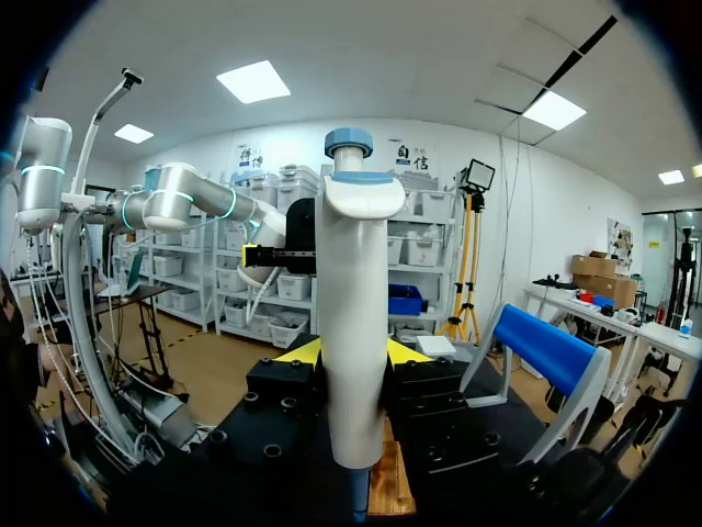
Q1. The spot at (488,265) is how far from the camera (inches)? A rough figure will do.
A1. Maybe 92 in.

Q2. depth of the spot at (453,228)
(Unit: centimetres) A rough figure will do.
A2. I'd say 203 cm.

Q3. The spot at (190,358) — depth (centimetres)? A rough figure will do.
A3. Roughly 156 cm from the viewpoint.

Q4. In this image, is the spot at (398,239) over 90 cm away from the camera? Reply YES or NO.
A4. YES

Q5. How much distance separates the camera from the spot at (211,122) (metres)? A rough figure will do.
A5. 2.27 m from the camera.

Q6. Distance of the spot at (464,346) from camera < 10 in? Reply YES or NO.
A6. NO

